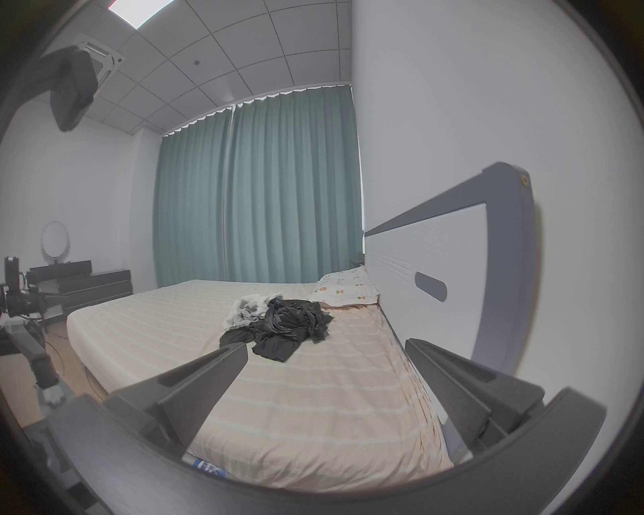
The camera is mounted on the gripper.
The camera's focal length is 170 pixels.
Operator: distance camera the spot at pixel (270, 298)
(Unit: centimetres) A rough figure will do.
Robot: 83 cm
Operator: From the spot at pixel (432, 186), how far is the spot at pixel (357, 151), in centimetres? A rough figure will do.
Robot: 185 cm
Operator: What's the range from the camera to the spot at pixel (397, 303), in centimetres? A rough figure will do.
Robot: 58 cm
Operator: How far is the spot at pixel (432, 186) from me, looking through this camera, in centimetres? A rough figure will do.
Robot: 32 cm
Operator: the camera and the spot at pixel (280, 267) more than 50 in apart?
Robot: yep
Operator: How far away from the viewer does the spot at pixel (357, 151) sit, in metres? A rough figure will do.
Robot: 1.80 m
